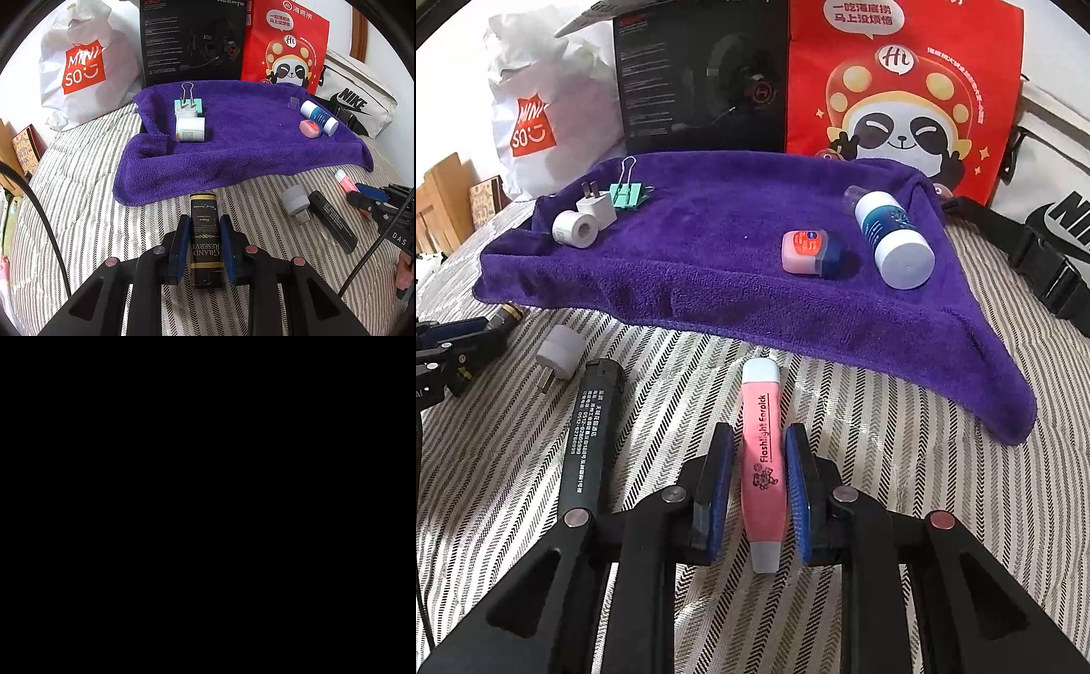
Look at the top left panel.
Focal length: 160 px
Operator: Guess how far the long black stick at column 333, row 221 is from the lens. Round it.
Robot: 4 inches
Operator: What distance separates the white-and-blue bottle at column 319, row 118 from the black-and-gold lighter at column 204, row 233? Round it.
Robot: 11 inches
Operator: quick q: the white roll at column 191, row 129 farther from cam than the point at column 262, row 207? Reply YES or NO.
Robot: YES
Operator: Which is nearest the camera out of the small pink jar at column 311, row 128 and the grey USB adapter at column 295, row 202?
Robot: the grey USB adapter
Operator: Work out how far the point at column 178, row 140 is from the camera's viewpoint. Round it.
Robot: 7 inches
